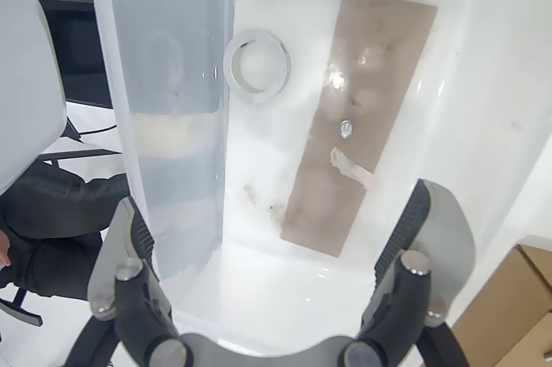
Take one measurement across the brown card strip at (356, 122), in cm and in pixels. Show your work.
Actual size ≈ 5.7 cm
Edges: (316, 110), (390, 133)
Size in pixels = √((390 − 316)² + (133 − 110)²) = 77 px
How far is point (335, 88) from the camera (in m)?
0.194
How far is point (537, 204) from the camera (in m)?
0.192
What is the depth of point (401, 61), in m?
0.176
